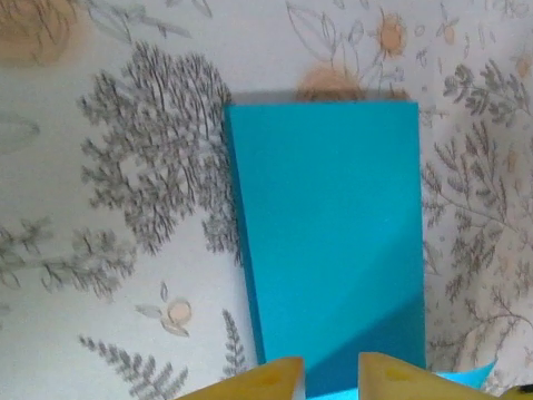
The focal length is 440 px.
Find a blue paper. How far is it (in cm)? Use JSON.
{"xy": [326, 172], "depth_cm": 15.8}
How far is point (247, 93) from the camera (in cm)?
14.5
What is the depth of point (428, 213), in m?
0.221
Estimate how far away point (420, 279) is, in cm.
19.9
